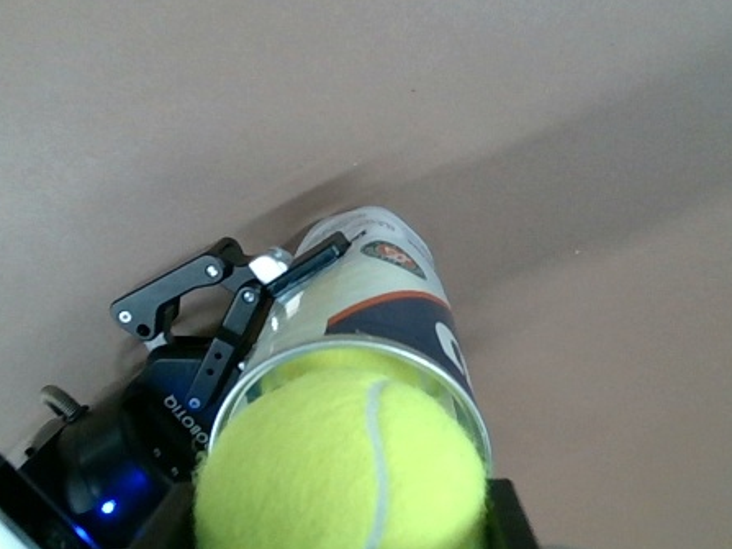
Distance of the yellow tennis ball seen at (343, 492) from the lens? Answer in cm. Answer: 12.7 centimetres.
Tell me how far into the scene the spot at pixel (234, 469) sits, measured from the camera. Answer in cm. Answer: 13.8 centimetres.
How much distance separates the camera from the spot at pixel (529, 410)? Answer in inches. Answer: 15.8 inches.
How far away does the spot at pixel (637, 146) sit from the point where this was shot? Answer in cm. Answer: 34.3 centimetres.
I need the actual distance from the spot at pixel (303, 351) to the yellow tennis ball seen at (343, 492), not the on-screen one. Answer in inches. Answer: 2.0 inches.
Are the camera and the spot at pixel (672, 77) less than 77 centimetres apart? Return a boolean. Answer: True
